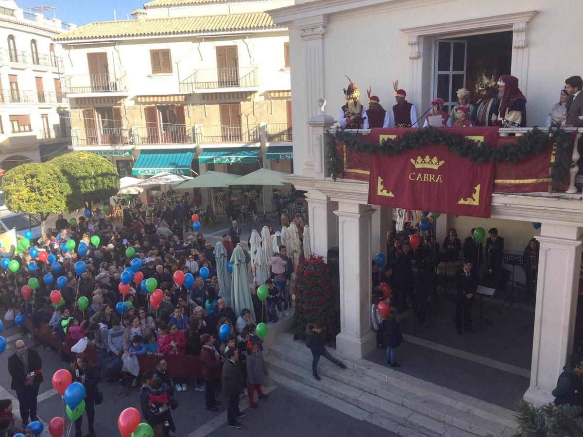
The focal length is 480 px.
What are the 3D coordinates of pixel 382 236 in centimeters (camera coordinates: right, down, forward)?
(239, 48, 1254)

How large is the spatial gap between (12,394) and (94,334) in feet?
6.98

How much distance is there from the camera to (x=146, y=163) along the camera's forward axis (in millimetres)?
27094

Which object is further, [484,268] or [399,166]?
[484,268]

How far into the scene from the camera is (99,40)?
26.8 m

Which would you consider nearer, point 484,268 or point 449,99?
point 449,99

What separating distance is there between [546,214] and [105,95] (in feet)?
85.0

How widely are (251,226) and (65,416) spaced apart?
14021 mm

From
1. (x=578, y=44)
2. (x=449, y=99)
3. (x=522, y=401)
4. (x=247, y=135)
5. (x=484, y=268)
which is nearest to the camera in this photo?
(x=522, y=401)

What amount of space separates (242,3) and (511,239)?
2175 centimetres

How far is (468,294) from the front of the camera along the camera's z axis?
1007cm

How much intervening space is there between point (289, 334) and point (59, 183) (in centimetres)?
1295

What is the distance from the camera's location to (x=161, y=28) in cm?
2644

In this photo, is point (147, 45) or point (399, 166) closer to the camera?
point (399, 166)

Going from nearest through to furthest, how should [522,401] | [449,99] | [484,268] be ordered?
[522,401], [449,99], [484,268]

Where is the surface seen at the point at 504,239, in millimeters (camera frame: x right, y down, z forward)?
(5946, 590, 13266)

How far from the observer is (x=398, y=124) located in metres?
9.59

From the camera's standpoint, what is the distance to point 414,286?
11.1 meters

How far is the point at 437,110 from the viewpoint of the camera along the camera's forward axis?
27.7 ft

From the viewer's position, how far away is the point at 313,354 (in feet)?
30.8

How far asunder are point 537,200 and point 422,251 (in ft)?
21.4

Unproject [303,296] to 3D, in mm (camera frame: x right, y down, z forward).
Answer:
(268, 1700, 10297)

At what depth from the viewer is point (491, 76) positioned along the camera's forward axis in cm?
1052
